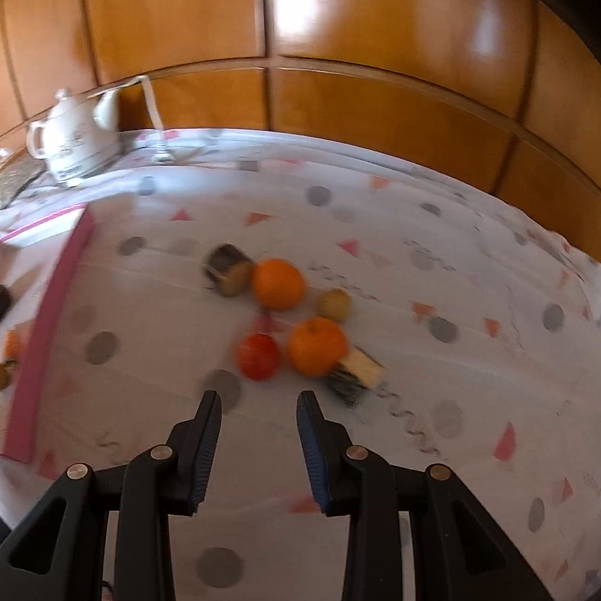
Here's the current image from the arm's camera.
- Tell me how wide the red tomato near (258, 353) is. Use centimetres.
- Roughly 3 centimetres.
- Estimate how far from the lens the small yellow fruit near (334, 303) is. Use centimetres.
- Roughly 20 centimetres.
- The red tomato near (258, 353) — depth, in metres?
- Roughly 0.18 metres.
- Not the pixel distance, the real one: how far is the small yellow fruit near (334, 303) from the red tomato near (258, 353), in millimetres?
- Roughly 71 millimetres.
